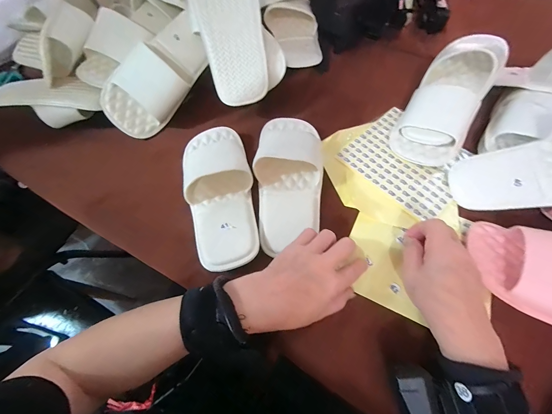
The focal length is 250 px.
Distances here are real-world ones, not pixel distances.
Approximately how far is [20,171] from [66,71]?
24.3 cm

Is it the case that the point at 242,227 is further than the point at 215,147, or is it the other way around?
the point at 215,147

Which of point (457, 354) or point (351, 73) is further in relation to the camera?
point (351, 73)

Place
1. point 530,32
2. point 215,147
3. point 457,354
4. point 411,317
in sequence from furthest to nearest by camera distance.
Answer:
1. point 530,32
2. point 215,147
3. point 411,317
4. point 457,354

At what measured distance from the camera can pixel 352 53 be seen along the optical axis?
0.514 m

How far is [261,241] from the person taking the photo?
0.313m

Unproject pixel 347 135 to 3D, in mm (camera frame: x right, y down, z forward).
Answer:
(120, -119, 409)

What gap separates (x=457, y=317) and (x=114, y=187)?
0.463 metres

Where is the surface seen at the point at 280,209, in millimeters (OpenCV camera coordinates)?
(6, 4, 342)

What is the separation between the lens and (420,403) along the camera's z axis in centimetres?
21.4

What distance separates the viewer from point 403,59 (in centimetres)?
50.1

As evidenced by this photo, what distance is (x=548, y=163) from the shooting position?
30.7 centimetres

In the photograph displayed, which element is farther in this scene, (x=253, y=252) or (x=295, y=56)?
(x=295, y=56)

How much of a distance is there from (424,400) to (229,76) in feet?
1.551

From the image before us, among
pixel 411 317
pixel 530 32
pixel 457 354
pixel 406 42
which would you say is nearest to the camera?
pixel 457 354

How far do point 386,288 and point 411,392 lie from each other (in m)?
0.102

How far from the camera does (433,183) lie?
1.175ft

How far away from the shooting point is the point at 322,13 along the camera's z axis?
1.730 ft

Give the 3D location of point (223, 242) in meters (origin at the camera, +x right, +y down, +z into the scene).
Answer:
(-0.066, 0.045, 0.310)

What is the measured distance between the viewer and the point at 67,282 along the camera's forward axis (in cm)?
79.5

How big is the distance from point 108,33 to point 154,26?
0.092 m

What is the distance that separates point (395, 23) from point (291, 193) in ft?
1.579

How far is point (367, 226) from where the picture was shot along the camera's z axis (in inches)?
13.07
